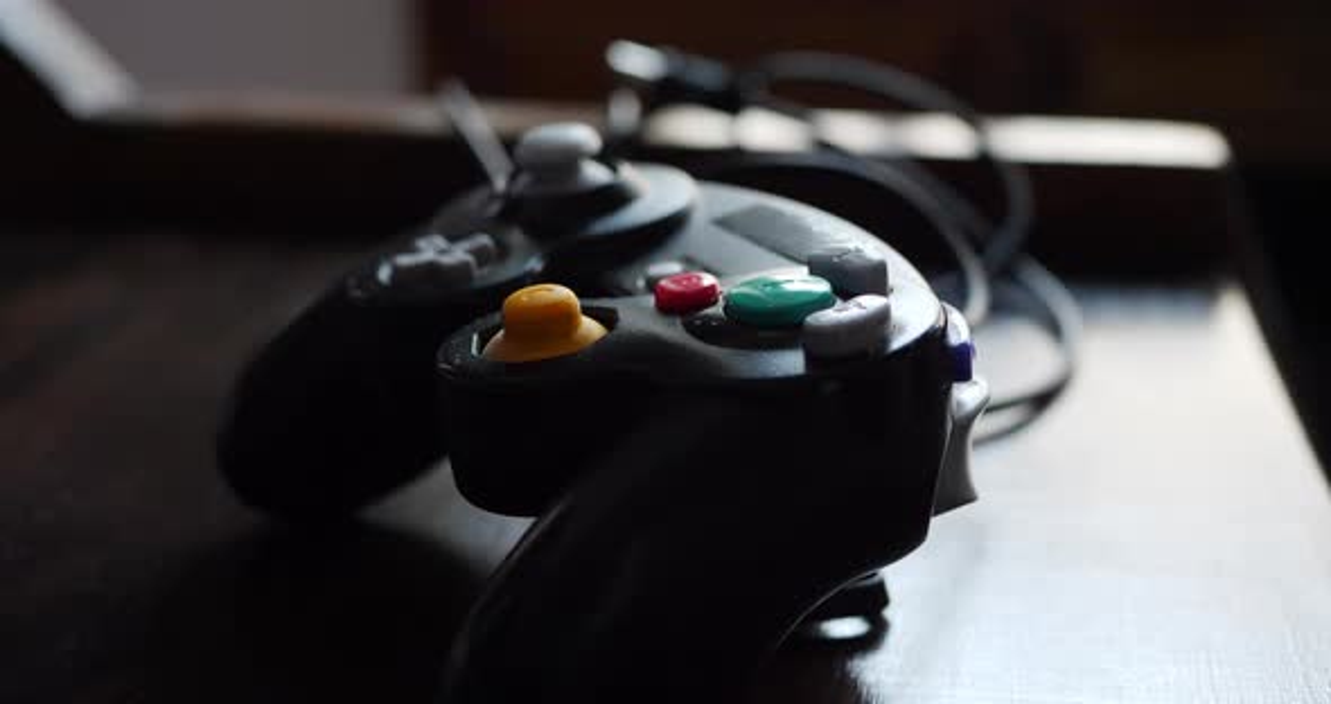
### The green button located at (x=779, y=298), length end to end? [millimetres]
14

